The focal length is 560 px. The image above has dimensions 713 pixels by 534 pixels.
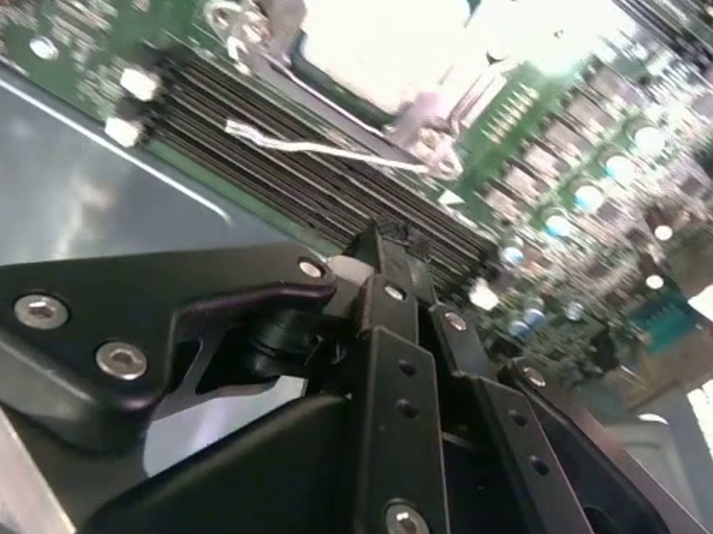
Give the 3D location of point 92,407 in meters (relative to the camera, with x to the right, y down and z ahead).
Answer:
(-0.030, 0.016, 0.063)

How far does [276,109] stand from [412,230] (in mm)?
79

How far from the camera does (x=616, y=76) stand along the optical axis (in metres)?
0.175

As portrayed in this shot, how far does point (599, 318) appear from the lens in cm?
23.7

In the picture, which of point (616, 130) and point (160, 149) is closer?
point (616, 130)

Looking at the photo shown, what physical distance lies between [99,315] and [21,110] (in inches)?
6.67

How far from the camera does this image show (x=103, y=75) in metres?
0.206

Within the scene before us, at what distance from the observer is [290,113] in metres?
0.203

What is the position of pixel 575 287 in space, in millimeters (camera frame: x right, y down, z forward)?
(89, 8, 230)

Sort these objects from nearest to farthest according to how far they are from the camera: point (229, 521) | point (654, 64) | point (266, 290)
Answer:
point (229, 521) < point (266, 290) < point (654, 64)

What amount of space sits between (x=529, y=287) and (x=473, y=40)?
10.4cm

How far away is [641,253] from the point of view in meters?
0.217

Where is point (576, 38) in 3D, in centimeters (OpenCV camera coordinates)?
(6.8, -7.1, 17.6)

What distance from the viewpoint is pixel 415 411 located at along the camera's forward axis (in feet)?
0.270

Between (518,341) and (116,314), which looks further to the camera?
(518,341)

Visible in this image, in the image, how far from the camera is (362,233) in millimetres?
153

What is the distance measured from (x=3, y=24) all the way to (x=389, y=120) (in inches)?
5.64

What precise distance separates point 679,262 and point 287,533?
0.646 ft

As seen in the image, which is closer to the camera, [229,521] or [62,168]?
[229,521]

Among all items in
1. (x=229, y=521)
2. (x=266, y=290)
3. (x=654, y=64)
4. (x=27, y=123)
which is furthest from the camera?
(x=27, y=123)

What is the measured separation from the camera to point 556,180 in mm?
204

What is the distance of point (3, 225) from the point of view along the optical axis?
0.189 m
